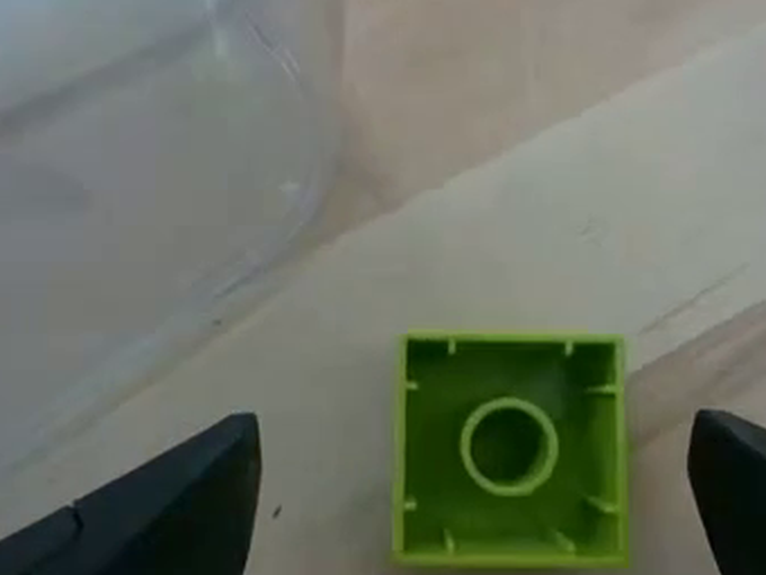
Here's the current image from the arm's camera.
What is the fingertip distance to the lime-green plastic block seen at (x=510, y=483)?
0.4 in.
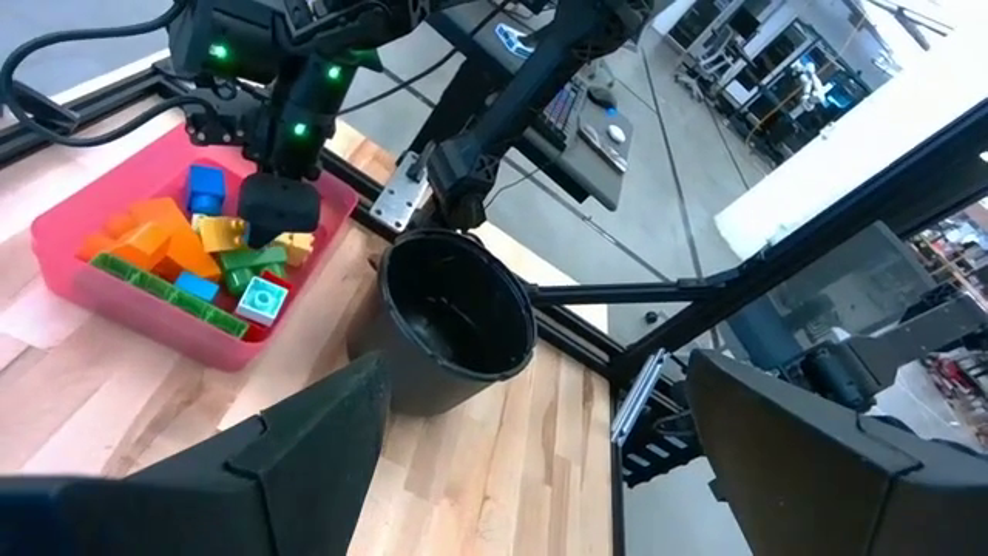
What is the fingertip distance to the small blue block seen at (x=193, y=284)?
17.1 in.
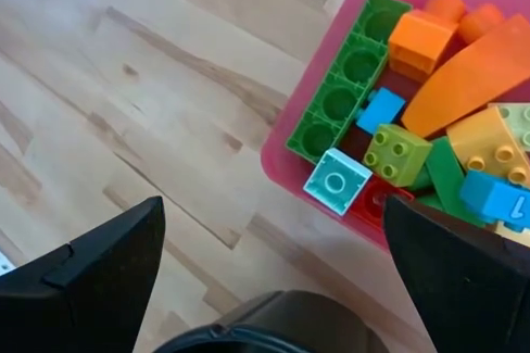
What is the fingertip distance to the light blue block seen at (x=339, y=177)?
5.2 in.
